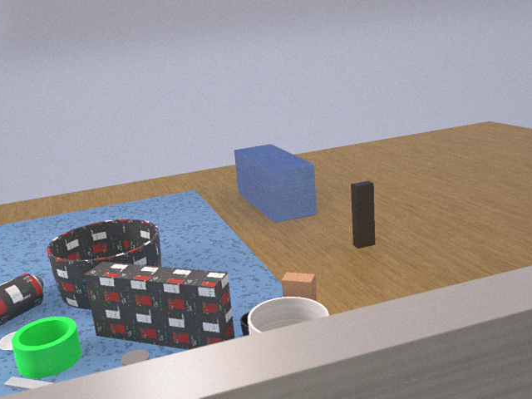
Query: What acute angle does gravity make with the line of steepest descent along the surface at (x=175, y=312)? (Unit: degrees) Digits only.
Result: 0
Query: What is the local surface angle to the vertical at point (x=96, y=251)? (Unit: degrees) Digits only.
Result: 6
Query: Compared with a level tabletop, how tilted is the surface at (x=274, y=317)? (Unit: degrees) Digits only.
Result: 89
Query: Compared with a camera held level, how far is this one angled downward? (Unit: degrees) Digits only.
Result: 18
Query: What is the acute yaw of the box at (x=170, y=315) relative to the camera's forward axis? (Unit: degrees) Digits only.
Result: 70
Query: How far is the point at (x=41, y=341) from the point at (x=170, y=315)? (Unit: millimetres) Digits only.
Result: 228
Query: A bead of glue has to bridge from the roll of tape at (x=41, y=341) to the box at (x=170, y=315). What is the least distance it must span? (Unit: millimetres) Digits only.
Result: 35
